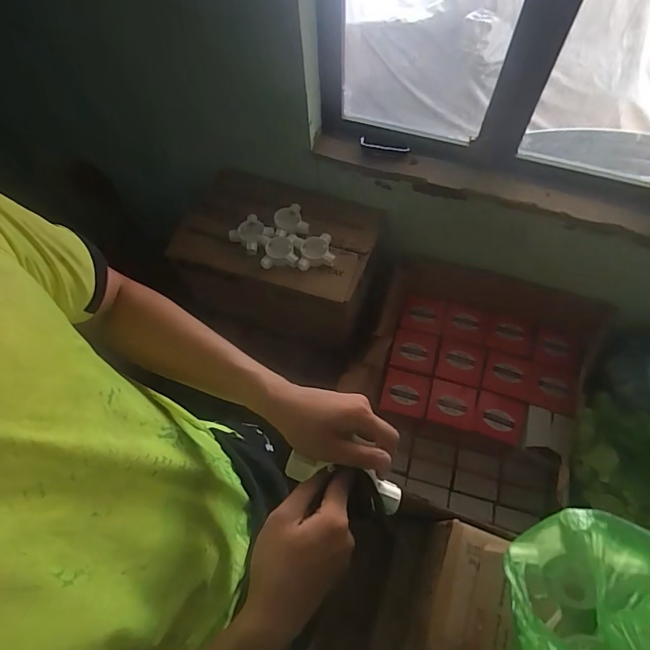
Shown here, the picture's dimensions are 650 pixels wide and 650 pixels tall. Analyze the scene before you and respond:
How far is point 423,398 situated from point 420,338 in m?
0.175

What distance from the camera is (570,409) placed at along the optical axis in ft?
3.569

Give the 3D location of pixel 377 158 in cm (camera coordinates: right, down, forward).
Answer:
(12.2, -38.6, 97.2)

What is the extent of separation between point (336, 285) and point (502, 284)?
20.29 inches

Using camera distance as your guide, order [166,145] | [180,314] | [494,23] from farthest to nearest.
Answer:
[494,23], [166,145], [180,314]

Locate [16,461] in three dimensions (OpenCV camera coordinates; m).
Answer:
(-0.163, 0.072, 0.222)

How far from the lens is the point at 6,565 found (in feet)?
0.694

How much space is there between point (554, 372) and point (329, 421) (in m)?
0.993

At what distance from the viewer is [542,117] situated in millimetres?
2220

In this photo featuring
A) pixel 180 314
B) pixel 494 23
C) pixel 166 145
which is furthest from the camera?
pixel 494 23

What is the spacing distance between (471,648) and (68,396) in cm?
70.2

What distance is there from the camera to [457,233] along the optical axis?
107.2 centimetres

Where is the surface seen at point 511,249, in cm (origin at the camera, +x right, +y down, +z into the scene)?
(47.5, -19.2, 107.1)

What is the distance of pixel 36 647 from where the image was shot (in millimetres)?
216

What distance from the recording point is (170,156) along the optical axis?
129.4 centimetres

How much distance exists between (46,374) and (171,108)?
1154mm

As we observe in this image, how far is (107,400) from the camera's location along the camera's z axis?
29.3 cm

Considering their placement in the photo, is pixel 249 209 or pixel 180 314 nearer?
pixel 180 314

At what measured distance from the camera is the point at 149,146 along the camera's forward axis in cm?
129.7

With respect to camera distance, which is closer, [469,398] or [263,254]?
[263,254]

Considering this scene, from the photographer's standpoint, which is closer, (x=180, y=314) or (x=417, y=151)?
(x=180, y=314)

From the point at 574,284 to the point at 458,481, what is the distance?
0.616 meters

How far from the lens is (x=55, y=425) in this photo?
0.792 ft
